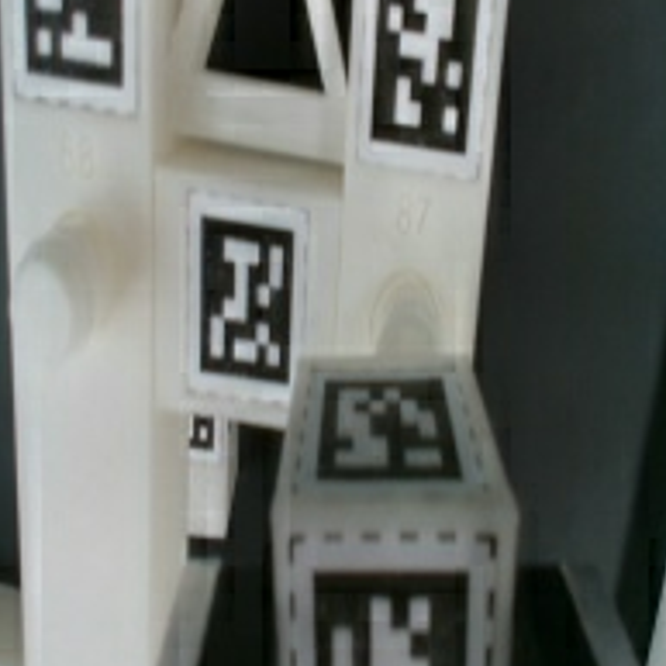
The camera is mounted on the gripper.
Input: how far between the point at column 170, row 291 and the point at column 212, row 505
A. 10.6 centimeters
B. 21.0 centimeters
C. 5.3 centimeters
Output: A. 10.6 centimeters
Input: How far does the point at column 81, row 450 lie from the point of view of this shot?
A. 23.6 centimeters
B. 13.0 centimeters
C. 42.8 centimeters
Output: B. 13.0 centimeters
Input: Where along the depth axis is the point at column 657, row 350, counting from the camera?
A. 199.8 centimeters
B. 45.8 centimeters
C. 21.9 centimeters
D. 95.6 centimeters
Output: C. 21.9 centimeters
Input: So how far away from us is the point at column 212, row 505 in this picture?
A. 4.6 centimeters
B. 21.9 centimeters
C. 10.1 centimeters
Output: B. 21.9 centimeters
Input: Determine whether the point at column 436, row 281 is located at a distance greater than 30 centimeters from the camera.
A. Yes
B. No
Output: B. No
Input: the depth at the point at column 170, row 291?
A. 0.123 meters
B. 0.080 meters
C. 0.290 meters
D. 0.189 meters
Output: A. 0.123 meters
